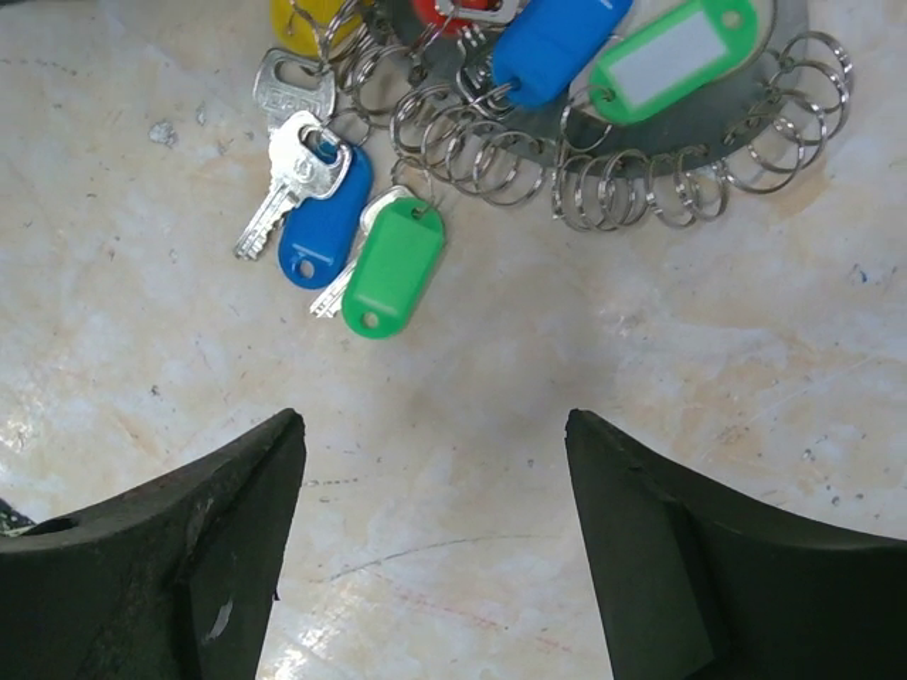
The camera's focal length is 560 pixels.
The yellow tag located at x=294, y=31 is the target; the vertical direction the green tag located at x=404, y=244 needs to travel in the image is up.
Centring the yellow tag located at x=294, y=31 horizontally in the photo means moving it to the right.
